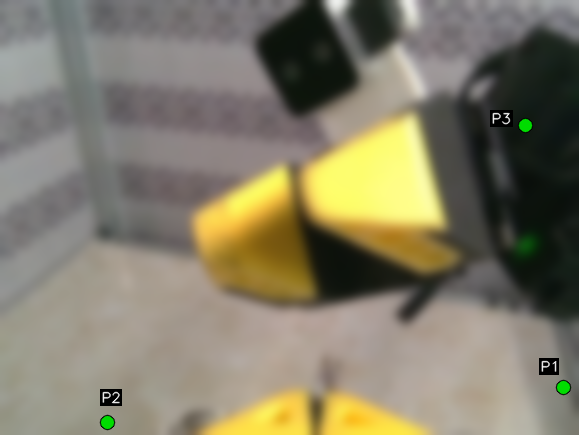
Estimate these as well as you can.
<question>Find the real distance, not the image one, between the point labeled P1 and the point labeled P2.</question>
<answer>49.8 cm</answer>
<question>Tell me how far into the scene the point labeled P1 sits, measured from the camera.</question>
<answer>51.7 cm</answer>
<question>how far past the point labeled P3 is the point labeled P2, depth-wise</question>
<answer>25.7 cm</answer>
